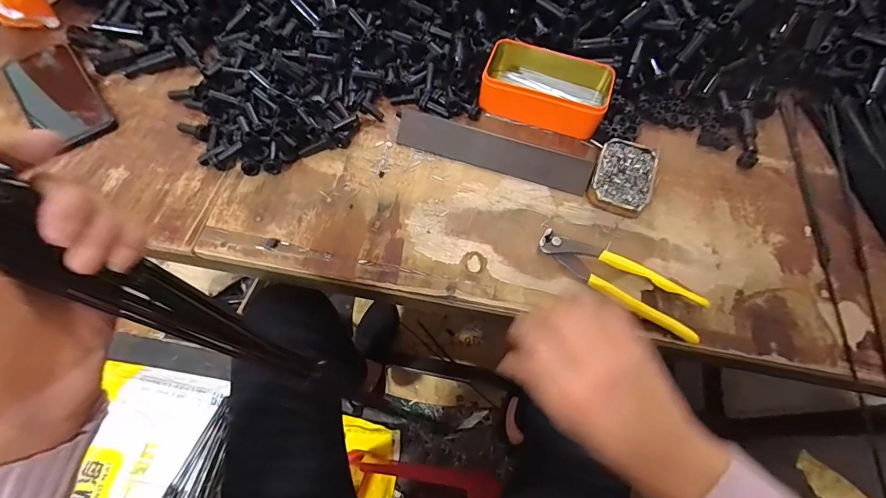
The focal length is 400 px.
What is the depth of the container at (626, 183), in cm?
44.1
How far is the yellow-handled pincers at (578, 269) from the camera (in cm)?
39.5
